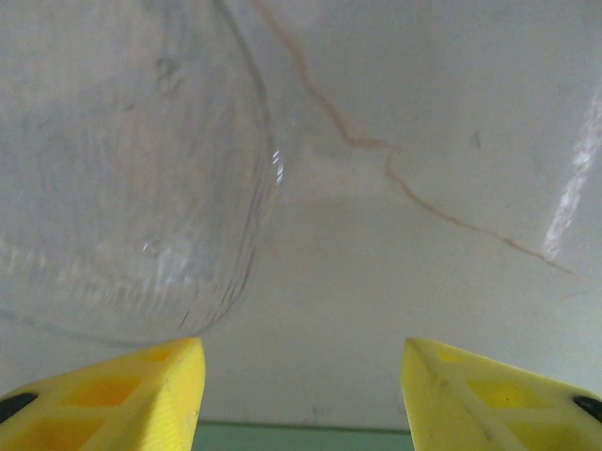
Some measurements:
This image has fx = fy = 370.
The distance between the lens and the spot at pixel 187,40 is 9 centimeters.
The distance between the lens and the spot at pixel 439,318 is 14 centimeters.
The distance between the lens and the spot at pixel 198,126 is 11 centimeters.
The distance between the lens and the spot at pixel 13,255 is 15 centimeters.
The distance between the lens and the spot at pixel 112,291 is 15 centimeters.
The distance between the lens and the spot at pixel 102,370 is 7 centimeters.
